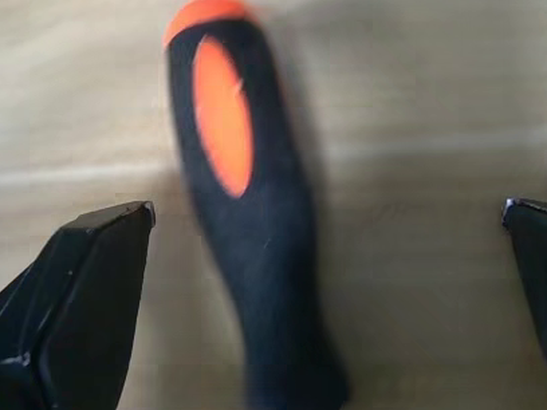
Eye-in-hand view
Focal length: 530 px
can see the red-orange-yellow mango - no
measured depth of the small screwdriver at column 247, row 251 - 10cm
